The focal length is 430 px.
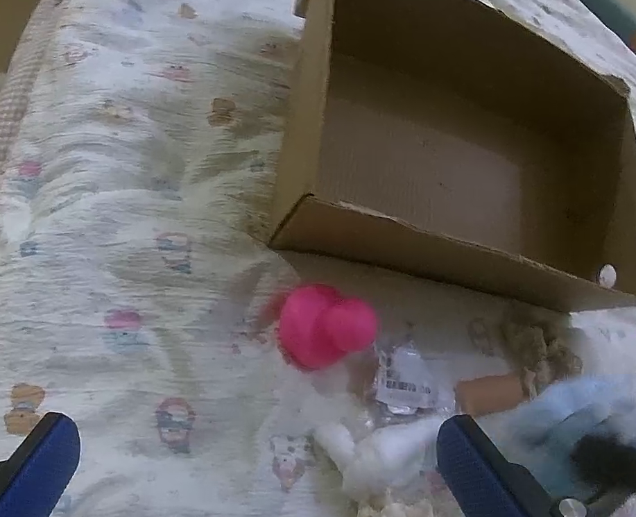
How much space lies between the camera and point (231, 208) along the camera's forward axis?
0.878 feet

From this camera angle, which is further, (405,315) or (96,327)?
(405,315)

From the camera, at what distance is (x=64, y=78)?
261 millimetres

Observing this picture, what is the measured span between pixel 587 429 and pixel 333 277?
170mm

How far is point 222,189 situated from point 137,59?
5.63 inches

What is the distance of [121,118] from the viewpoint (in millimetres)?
268

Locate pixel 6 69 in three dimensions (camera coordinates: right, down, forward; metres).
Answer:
(-0.622, -0.415, 0.648)

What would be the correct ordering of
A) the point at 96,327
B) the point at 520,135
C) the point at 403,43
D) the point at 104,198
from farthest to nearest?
1. the point at 520,135
2. the point at 403,43
3. the point at 104,198
4. the point at 96,327

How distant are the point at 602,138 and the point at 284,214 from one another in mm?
318

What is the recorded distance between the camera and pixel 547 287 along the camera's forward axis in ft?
0.838

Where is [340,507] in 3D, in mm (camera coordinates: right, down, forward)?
(15, 125, 190)

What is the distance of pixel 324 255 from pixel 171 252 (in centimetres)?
9.4

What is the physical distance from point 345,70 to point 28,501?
0.341 m

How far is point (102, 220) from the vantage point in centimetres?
22.2

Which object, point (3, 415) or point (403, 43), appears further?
point (403, 43)

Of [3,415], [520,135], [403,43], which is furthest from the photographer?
[520,135]

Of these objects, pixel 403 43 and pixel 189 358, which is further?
pixel 403 43

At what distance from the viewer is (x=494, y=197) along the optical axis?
1.113 ft

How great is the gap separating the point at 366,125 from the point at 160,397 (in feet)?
0.790

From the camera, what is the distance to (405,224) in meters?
0.192

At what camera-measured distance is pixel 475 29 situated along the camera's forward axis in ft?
0.893

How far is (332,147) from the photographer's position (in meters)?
0.304

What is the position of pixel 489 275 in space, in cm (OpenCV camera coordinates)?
(10.7, 0.9, 25.0)
